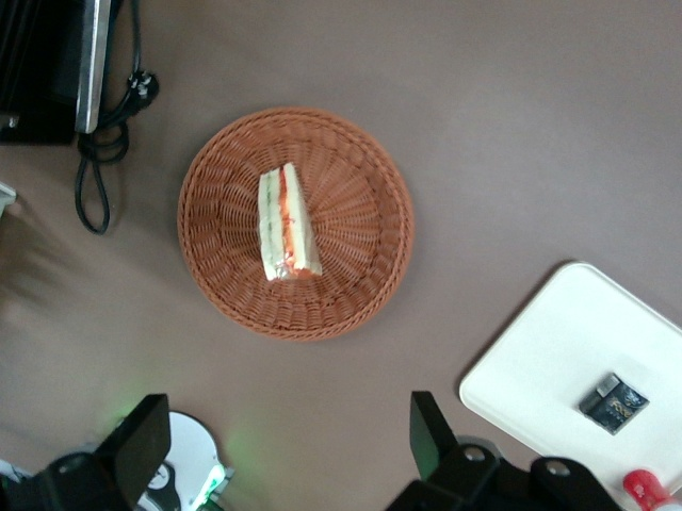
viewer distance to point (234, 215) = 552 mm.
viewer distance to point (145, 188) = 564 mm.
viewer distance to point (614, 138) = 508 mm.
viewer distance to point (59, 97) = 471 mm.
